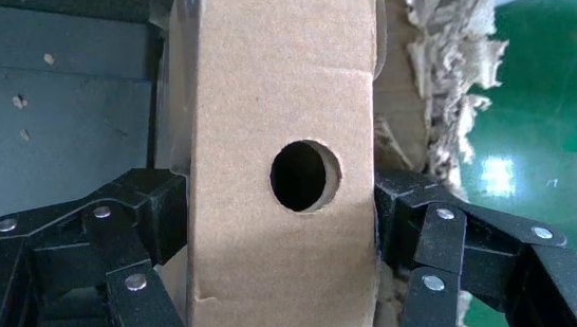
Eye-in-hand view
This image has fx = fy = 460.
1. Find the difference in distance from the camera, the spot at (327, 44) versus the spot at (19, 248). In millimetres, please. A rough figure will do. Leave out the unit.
35
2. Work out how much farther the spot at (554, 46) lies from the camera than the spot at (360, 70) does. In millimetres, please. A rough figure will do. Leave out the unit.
630
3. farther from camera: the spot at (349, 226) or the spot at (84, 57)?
spot at (84, 57)
